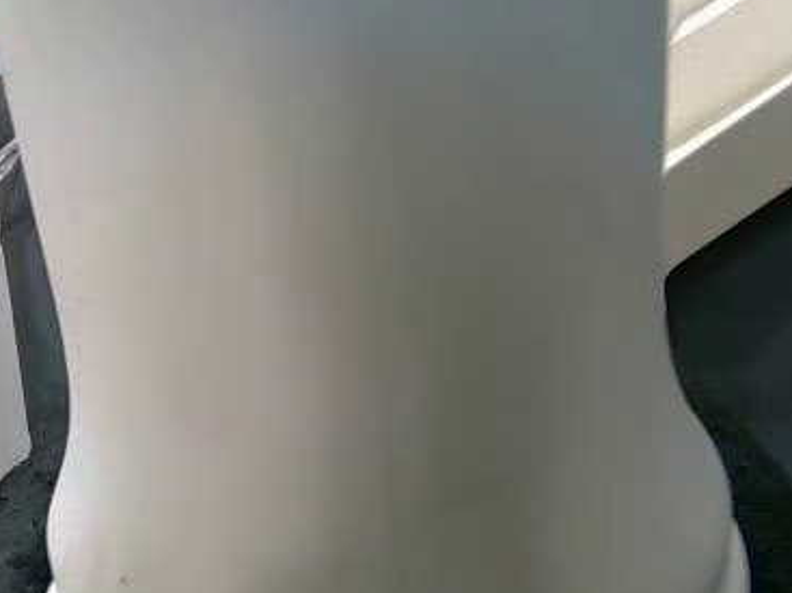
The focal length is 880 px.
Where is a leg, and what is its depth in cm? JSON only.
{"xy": [376, 294], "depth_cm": 5.9}
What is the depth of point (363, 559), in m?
0.057
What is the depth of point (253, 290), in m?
0.060
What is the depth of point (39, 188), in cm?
6.7
